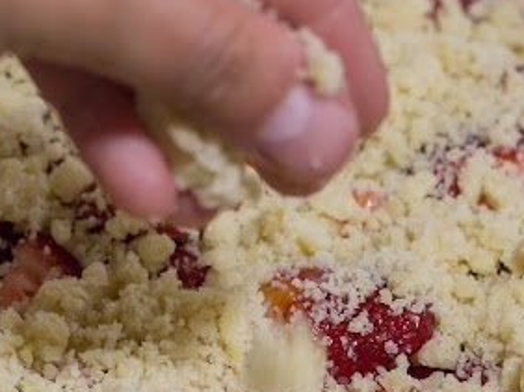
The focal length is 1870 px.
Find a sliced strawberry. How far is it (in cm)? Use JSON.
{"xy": [350, 320], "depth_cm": 31.2}
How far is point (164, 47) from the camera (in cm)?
23.0
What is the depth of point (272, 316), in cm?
31.3
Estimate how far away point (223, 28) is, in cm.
23.2
